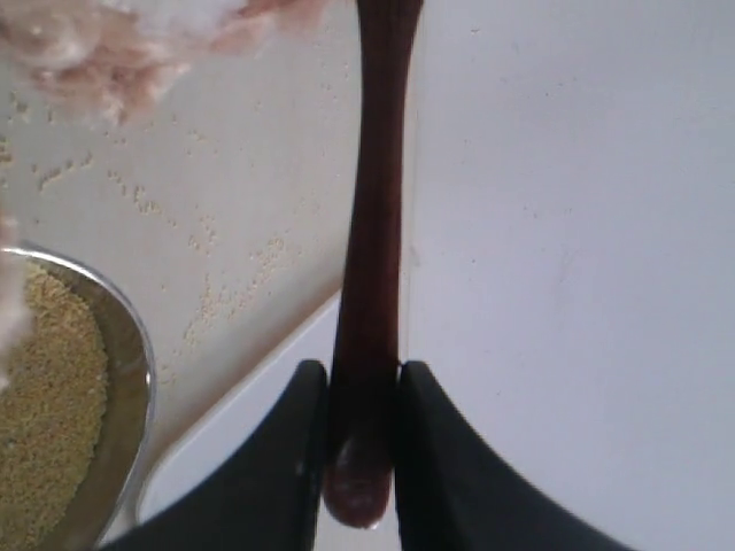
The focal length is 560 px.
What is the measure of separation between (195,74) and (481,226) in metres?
0.316

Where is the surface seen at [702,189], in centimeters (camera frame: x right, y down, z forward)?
(24.1, -4.4, 40.8)

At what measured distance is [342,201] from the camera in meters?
0.433

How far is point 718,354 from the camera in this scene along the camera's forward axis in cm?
44.2

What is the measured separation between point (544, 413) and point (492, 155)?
0.855ft

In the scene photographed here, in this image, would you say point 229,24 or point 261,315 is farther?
point 261,315

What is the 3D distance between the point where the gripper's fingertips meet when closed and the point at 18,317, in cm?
13.2

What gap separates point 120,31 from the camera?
0.130 m

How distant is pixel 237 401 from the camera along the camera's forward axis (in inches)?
14.52

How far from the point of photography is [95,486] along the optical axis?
0.699 ft

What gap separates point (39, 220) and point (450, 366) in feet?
1.512

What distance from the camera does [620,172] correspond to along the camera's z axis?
1.432 ft

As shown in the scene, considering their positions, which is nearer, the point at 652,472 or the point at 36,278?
the point at 36,278

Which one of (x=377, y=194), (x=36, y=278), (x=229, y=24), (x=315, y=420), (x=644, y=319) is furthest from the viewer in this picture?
(x=644, y=319)

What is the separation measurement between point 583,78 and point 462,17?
0.111 metres

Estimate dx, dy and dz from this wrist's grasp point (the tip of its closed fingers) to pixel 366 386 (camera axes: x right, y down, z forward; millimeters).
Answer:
(1, -6, -12)

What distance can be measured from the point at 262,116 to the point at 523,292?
12.00 inches

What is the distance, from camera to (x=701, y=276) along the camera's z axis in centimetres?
43.0

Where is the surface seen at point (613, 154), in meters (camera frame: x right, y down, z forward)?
(0.190, -0.074, 0.434)

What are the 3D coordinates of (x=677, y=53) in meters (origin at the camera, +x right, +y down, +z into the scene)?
(0.211, -0.135, 0.387)

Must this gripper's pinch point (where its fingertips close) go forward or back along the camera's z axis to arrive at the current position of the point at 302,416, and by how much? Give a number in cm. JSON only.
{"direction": "back", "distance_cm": 2.9}

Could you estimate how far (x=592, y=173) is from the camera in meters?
0.449

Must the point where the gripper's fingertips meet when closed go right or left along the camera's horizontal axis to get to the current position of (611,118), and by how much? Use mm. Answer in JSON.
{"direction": "right", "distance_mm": 185}

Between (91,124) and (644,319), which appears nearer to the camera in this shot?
(91,124)

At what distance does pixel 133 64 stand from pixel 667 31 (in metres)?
0.372

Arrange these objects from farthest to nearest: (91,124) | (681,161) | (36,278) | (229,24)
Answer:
(681,161), (91,124), (36,278), (229,24)

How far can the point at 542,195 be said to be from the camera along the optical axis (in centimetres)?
47.9
